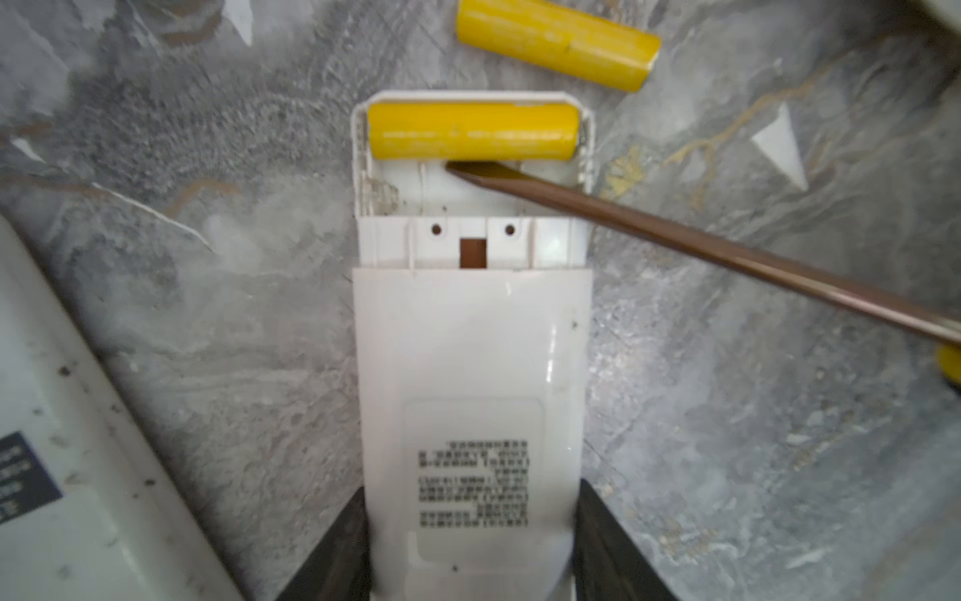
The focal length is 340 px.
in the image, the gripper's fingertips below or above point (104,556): above
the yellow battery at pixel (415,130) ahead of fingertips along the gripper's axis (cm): 1.6
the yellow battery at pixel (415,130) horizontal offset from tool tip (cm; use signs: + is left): 1.0
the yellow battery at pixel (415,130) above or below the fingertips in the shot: above
